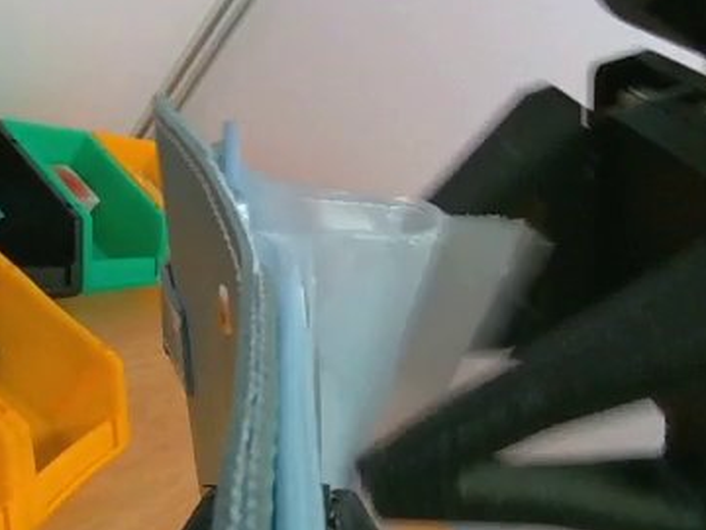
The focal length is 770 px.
Operator: How far from the camera would you say the point at (546, 377) is?
Robot: 125 mm
Operator: The point at (501, 50) vs the point at (187, 462): how much deeper into the scene is the first?
Robot: 195 mm
Operator: Looking at this photo, what's the depth of the point at (526, 485)?
Robot: 138 mm
Operator: Estimate the real-world distance between the point at (252, 93) and the point at (240, 26).
Robot: 82 mm
Operator: For this image, determine the depth of the point at (630, 501).
Robot: 144 mm
